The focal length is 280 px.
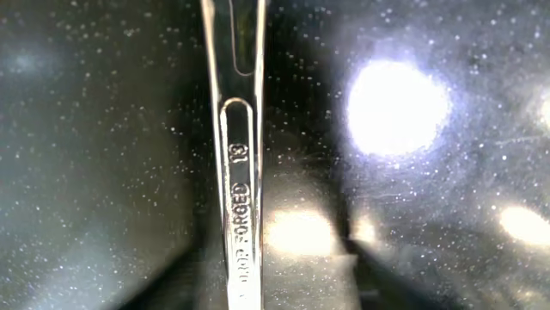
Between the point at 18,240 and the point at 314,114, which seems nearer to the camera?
the point at 314,114

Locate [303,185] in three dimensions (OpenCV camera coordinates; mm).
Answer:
(10, 8, 80)

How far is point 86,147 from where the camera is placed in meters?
0.078

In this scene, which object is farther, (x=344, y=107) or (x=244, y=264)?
(x=244, y=264)

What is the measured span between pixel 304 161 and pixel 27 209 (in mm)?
89

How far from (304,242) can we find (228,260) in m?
0.025

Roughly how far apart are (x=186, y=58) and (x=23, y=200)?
0.239 ft

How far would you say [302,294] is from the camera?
0.109m

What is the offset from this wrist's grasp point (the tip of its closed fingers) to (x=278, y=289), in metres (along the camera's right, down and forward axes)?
(0.003, 0.014, 0.007)

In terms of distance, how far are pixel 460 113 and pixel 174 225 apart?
0.087 meters

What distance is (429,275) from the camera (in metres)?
0.102

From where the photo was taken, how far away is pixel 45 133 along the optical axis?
0.250ft

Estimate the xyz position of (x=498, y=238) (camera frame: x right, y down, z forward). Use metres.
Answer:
(0.078, 0.028, 0.094)

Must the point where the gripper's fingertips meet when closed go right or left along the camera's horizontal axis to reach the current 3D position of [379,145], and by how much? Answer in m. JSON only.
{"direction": "right", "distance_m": 0.030}

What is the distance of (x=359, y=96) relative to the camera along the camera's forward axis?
69 mm

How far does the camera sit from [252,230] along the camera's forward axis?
84 mm

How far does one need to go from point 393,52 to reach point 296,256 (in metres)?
0.068

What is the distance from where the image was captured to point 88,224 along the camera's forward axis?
3.59 inches

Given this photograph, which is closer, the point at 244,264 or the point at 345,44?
the point at 345,44

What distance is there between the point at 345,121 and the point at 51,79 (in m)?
0.074

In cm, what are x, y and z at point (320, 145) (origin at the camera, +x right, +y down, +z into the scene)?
(1.4, -0.3, 7.4)

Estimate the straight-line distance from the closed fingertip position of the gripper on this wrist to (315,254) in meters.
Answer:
0.016

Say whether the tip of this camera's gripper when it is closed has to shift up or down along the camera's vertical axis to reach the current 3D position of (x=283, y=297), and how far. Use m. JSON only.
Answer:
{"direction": "down", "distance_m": 0.019}

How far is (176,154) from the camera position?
7.4 cm

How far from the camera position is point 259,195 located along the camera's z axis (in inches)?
3.11
